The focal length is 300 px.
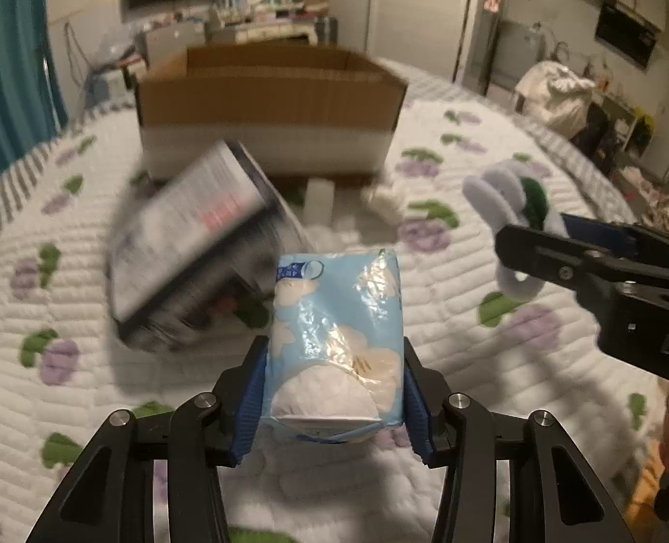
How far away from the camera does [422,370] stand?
9.4 cm

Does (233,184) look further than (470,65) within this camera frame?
No

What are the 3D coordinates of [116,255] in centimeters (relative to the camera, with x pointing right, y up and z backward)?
(-13.1, 0.9, -14.5)

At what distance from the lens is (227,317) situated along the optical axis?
17.5cm

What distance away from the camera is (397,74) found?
0.715 ft

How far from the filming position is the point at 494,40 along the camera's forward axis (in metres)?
2.04

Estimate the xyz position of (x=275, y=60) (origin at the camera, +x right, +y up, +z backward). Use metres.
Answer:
(-0.073, 0.264, -0.299)

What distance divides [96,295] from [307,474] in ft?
0.65

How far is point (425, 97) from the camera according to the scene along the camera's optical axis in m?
0.45

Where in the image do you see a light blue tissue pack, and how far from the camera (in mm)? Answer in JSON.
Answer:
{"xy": [335, 339], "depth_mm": 104}

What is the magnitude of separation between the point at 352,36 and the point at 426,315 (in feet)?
9.19

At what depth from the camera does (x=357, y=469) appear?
0.385ft

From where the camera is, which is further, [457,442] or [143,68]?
[143,68]

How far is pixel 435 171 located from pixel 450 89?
332mm

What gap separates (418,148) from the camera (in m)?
0.33

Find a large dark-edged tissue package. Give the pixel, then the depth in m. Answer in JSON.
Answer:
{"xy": [198, 248], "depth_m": 0.127}

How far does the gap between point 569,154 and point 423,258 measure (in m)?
0.42

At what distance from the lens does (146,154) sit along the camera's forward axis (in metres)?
0.19

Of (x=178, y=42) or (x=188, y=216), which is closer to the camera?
(x=188, y=216)
